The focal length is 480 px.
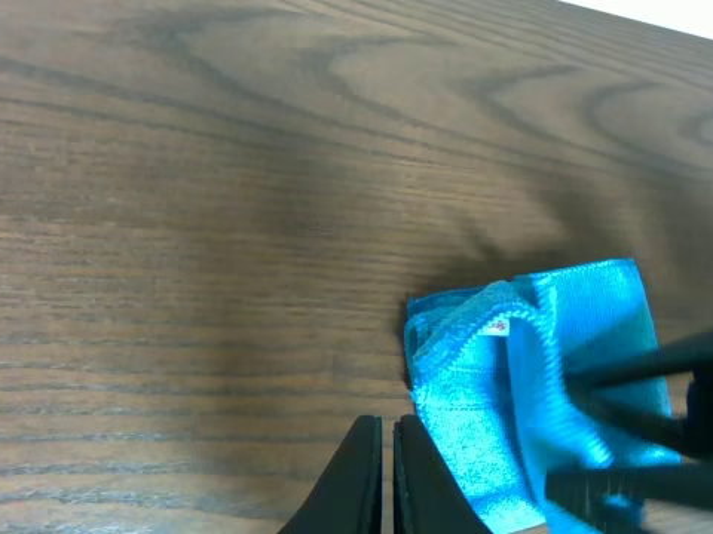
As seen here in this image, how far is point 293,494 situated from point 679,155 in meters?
0.375

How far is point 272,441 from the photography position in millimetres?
225

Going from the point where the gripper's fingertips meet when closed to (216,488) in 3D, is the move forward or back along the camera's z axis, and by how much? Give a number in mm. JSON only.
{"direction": "forward", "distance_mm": 118}

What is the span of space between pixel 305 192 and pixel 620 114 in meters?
0.262

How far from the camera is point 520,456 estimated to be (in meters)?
0.235

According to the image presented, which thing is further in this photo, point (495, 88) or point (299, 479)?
point (495, 88)

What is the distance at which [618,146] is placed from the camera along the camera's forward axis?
13.76 inches

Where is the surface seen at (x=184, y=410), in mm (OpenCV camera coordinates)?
(-76, 64, 219)

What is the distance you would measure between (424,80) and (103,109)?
0.618ft

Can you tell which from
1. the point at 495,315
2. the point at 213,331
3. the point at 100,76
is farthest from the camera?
the point at 100,76

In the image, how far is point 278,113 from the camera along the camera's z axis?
27.7 centimetres

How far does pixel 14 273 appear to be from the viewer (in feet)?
0.711

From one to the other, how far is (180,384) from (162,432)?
0.069 ft

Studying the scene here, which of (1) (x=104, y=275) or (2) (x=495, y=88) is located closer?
(1) (x=104, y=275)

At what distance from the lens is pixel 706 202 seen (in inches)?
14.16

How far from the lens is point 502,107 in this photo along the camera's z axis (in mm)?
327

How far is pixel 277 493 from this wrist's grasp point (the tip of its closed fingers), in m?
0.147

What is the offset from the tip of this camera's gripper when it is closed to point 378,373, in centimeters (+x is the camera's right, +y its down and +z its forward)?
(0.7, 2.1, 15.3)

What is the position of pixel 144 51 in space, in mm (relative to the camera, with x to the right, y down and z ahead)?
(-114, -116, 265)

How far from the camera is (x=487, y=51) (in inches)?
13.36

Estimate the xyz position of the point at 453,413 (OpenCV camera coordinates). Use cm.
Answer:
(4.9, 7.3, 23.9)

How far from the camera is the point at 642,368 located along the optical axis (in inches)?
8.34

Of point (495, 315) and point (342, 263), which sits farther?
point (342, 263)

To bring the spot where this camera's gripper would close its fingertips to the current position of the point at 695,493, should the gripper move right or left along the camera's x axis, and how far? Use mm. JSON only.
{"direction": "right", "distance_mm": 101}

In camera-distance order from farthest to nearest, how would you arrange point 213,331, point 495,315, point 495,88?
1. point 495,88
2. point 213,331
3. point 495,315

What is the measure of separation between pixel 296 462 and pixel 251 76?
209 millimetres

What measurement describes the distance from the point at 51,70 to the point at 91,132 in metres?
0.039
